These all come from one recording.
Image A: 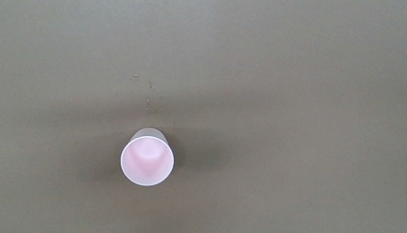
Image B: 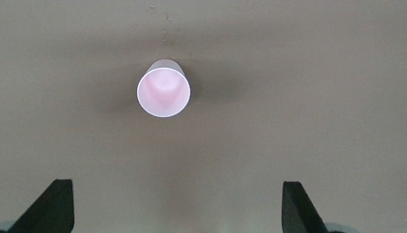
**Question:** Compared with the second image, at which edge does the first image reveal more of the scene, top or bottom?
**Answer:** top

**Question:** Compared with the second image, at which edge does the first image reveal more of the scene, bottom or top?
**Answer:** top

